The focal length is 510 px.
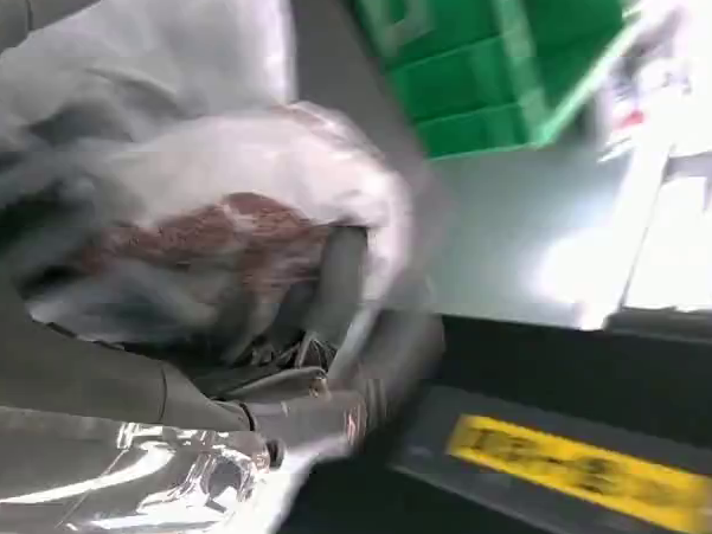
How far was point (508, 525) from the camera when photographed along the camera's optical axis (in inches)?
8.19

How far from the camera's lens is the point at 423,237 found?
0.441 meters

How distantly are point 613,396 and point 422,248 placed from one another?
234 mm

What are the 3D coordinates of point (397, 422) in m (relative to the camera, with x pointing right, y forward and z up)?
(0.021, 0.268, -0.081)

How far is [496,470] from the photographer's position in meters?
0.225

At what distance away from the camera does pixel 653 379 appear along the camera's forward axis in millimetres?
220

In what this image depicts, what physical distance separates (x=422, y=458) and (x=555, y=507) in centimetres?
6.2

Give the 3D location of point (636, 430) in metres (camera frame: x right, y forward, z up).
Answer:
(0.111, 0.210, -0.065)

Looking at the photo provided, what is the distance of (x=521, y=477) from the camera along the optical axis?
0.717ft

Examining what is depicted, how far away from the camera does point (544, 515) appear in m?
0.205

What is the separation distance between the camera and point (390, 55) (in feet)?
1.271

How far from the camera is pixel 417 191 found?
427 mm

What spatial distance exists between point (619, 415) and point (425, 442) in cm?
8.5

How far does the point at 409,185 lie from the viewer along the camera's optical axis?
41.8 cm

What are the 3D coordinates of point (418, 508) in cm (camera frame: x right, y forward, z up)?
(2.8, 23.1, -10.8)
